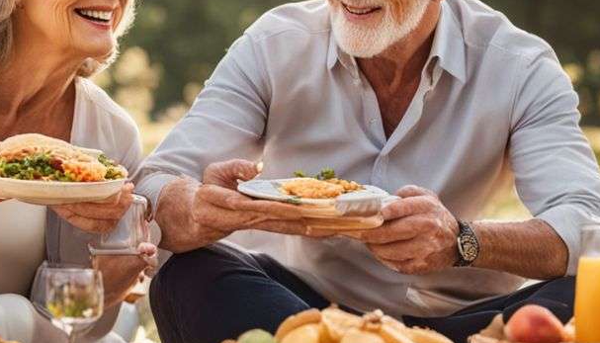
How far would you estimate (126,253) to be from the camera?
16.4 ft

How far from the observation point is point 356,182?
5.38 m

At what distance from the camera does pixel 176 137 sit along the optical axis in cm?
563

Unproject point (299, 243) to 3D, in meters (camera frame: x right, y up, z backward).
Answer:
(0.00, -0.26, -5.77)

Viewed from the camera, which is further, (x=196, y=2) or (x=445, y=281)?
(x=196, y=2)

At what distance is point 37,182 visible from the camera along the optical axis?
15.3 feet

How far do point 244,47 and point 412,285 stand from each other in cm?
108

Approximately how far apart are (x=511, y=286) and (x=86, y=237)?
61.3 inches

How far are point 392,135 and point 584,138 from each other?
672mm

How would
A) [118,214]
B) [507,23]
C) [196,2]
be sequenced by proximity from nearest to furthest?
[118,214]
[507,23]
[196,2]

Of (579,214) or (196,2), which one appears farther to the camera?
(196,2)

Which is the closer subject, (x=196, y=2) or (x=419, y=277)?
(x=419, y=277)

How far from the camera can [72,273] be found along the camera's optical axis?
14.0ft

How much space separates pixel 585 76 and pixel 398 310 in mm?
37434

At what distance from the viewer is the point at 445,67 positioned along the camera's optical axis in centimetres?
564

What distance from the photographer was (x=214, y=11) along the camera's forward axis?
4023cm

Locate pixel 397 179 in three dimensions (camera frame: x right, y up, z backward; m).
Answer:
(0.35, -0.03, -5.69)

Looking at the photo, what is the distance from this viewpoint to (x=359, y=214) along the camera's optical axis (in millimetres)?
4732

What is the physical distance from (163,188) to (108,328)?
0.66 meters

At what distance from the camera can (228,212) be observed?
4.87 metres

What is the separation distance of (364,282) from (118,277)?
0.99 meters

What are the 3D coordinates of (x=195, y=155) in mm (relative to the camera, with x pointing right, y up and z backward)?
(-375, 57, -5605)

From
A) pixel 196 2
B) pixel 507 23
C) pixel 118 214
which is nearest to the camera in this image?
pixel 118 214
